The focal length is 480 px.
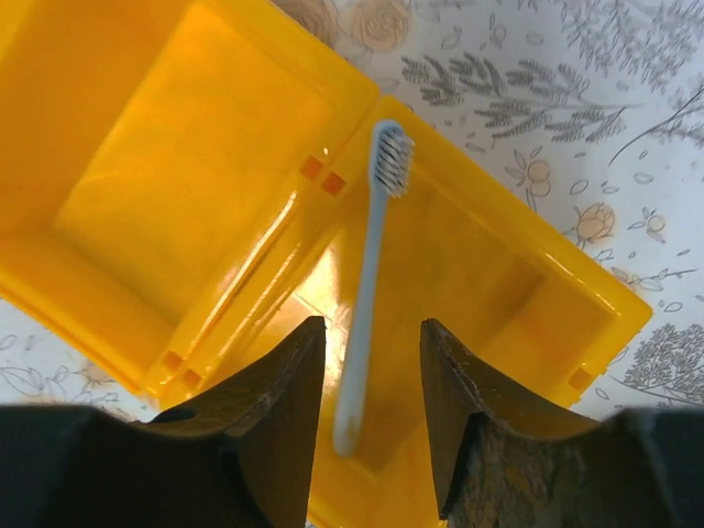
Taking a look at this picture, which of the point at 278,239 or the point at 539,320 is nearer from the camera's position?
the point at 278,239

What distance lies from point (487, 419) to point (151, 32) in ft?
0.744

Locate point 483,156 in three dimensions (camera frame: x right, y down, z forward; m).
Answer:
(0.064, -0.052, 0.230)

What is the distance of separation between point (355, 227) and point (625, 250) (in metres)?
0.135

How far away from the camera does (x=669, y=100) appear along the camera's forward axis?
0.714ft

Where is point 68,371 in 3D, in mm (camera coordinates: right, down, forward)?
(-158, 60, 271)

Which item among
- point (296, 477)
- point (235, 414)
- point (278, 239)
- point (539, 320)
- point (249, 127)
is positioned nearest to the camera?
point (235, 414)

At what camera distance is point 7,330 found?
0.271 meters

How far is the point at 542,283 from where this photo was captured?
232mm

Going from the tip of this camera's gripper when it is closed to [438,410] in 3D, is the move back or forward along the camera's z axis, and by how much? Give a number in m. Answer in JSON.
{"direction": "back", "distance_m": 0.045}

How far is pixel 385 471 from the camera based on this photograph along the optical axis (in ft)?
0.828

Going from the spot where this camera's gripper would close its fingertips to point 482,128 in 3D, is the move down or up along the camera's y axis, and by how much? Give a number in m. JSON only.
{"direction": "up", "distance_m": 0.086}

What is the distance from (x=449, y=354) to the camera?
0.349ft

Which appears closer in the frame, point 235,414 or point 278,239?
point 235,414

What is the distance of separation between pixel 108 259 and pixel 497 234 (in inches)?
7.93

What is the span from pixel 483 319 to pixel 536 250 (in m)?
0.087

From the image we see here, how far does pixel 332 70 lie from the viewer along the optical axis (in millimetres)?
157

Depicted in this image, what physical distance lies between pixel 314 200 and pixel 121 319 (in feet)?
0.433

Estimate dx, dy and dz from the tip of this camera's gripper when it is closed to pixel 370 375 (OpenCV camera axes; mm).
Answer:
(4, 39, 102)

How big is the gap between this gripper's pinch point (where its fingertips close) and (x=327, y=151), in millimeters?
61

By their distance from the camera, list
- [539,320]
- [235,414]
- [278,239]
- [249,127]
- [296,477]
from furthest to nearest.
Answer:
1. [249,127]
2. [539,320]
3. [278,239]
4. [296,477]
5. [235,414]

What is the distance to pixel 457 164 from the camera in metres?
0.157

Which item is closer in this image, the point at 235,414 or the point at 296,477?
the point at 235,414

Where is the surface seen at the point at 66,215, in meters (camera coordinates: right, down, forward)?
(-0.148, -0.025, 0.252)

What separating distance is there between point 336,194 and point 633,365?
0.610 feet

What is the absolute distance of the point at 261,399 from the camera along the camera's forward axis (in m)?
0.083

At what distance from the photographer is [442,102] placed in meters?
0.228
